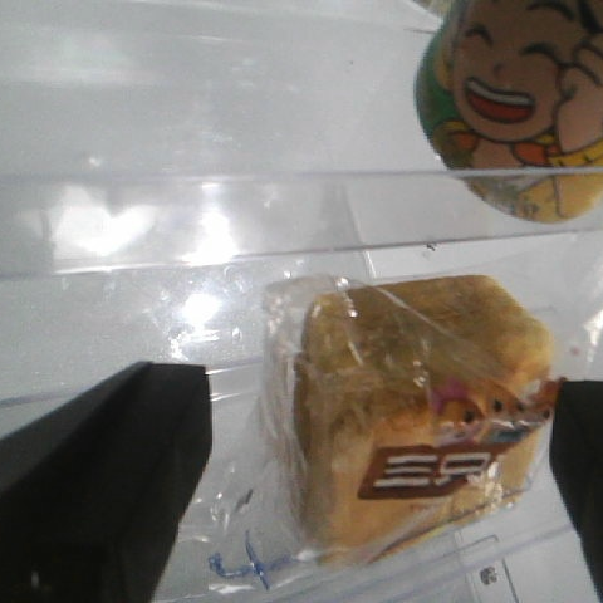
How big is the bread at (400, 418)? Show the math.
Real size ≈ 6.1 cm
Edges: (297, 424), (544, 410)
Size in the image = √((544 − 297)² + (424 − 410)²) = 247 px
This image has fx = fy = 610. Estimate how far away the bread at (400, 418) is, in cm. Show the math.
Depth = focal length × real size ÷ size in the image = 610 × 6.1 ÷ 247 = 15.1 cm
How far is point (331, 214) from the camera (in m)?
0.136
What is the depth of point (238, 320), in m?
0.331
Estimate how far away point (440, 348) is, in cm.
15.2
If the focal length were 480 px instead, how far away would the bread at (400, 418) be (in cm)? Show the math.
Depth = focal length × real size ÷ size in the image = 480 × 6.1 ÷ 247 = 11.9 cm
